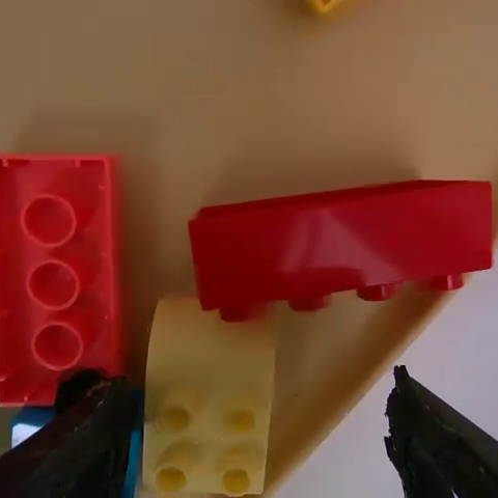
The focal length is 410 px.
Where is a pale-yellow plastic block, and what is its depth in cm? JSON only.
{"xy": [210, 378], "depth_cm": 9.9}
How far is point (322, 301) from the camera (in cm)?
9.2
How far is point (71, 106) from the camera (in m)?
0.108
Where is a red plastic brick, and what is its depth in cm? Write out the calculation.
Position in the image: (346, 240)
Endpoints: (195, 267), (491, 227)
Size in pixels = √((491 - 195)² + (267 - 227)²) = 299 px
Actual size ≈ 6.6 cm
Depth = focal length · actual size / size in pixels = 410 · 6.6 / 299 = 9.1 cm
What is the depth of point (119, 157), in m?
0.111
